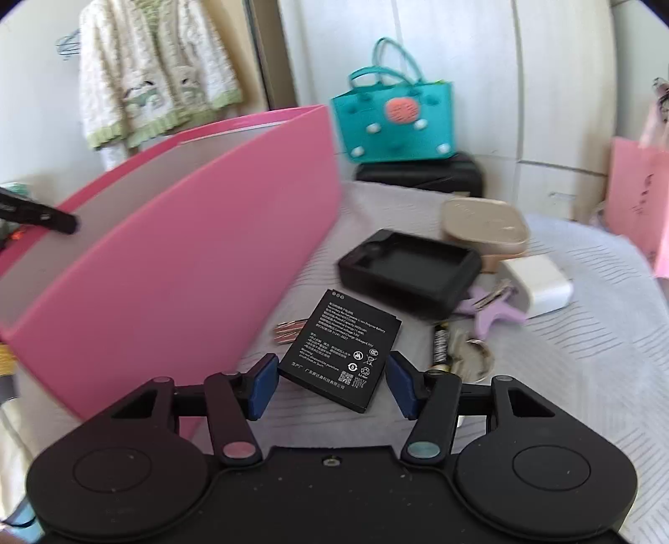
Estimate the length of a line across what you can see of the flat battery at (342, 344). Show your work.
Physical size ≈ 5.0 cm
Endpoints: (319, 394), (362, 302)
Apparent size = sqrt((362 - 319)^2 + (394 - 302)^2) = 102 px
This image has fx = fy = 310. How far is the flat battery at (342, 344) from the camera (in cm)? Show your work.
Depth = focal length * physical size / apparent size = 310 * 5.0 / 102 = 15.2 cm
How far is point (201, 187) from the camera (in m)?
0.139
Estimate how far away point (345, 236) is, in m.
0.275
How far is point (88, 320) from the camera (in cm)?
9.4
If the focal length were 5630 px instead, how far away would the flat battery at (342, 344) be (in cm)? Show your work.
Depth = focal length * physical size / apparent size = 5630 * 5.0 / 102 = 276.0 cm
